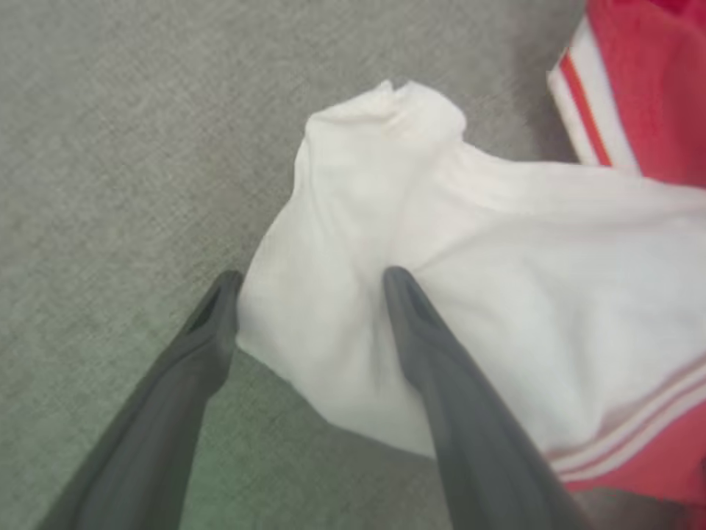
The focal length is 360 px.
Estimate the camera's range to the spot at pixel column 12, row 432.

8.9 cm

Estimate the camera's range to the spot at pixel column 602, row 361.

8.6 cm

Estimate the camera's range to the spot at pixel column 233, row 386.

10.0 cm

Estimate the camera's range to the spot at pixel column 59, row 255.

9.9 cm

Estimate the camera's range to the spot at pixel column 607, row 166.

10.9 cm

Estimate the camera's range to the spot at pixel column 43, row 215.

10.0 cm

